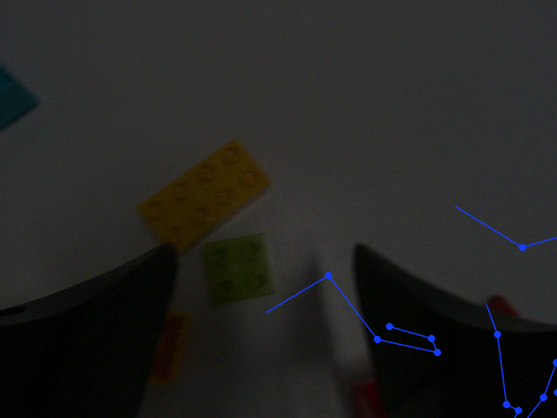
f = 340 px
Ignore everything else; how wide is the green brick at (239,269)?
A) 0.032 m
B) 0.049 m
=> A)
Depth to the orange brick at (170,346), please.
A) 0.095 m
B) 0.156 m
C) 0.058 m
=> B)
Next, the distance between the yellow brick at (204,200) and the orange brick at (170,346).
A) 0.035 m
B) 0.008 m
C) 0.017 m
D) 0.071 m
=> D)
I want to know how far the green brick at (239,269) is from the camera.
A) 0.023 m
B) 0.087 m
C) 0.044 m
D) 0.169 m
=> D)
